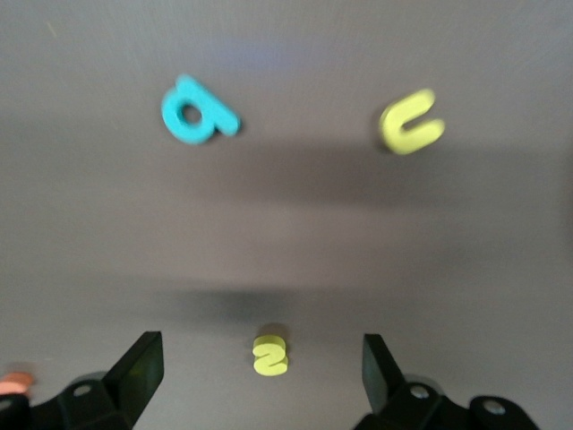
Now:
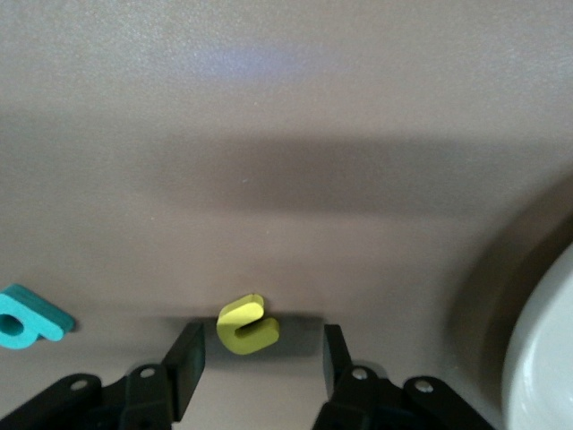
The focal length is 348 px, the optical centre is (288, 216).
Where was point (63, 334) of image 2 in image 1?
[238, 126]
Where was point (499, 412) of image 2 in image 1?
out of view
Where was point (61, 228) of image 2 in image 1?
[244, 15]
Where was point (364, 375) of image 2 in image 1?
on the gripper
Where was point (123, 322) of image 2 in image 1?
[288, 122]
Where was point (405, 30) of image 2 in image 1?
out of view
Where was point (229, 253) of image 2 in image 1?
[401, 46]
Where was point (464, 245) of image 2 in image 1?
out of view
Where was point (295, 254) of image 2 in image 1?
[464, 48]
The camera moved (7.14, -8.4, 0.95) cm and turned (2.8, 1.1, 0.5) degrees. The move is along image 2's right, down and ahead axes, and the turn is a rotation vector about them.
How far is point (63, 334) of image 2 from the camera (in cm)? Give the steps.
Match in image 1: (238, 126)
Lens distortion: small
Without the rotation = (238, 126) rotated by (-2.8, -1.1, -0.5) degrees = (231, 144)
Shift in y = 144 − 334 = -190 px
Pixels from centre = 144 − 216 = -72 px
Depth = (focal length × move down − pixels from centre × move ahead) ÷ shift = (348 × (-8.4) − (-72) × 0.95) ÷ (-190) = (-2923.2 − (-68.4)) ÷ (-190) = -2854.8 ÷ (-190) = 15.0 cm
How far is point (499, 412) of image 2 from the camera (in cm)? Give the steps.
Match in image 1: out of view, so can't triangulate
Depth ≈ 17.6 cm
